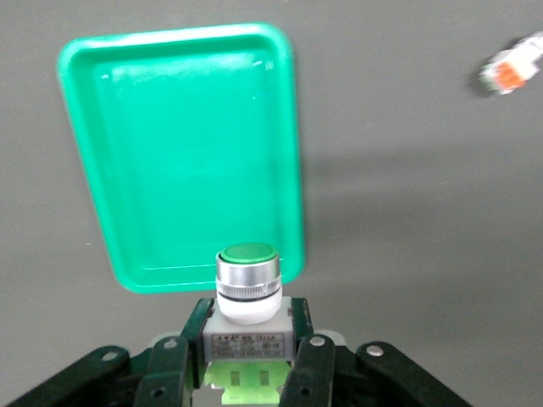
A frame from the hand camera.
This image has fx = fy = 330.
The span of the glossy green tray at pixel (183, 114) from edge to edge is 0.265 m.
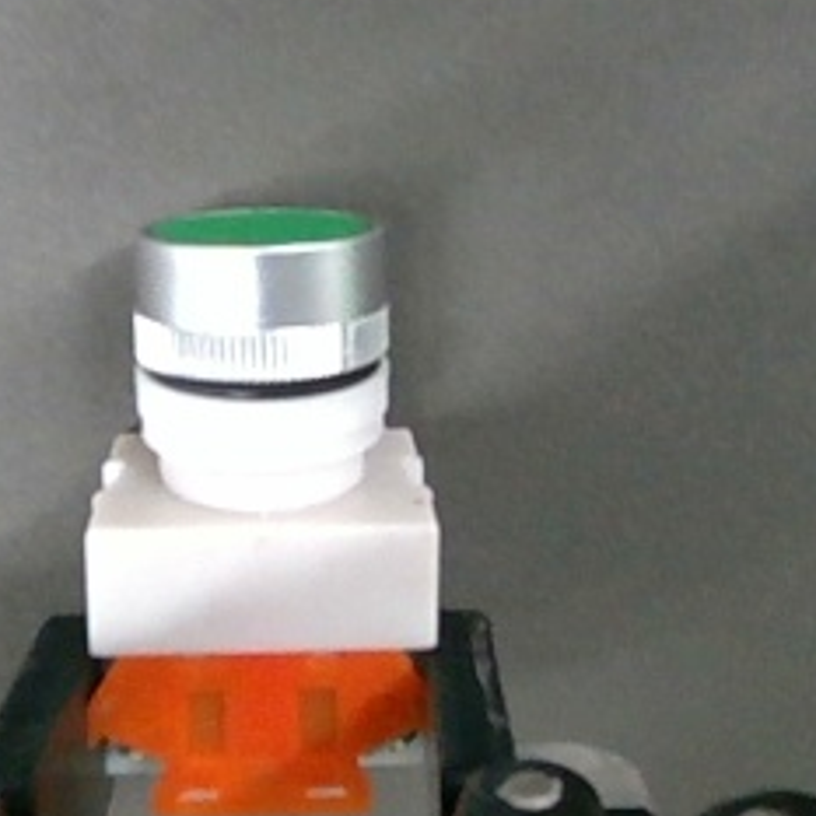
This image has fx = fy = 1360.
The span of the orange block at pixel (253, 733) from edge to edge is 0.017 m.
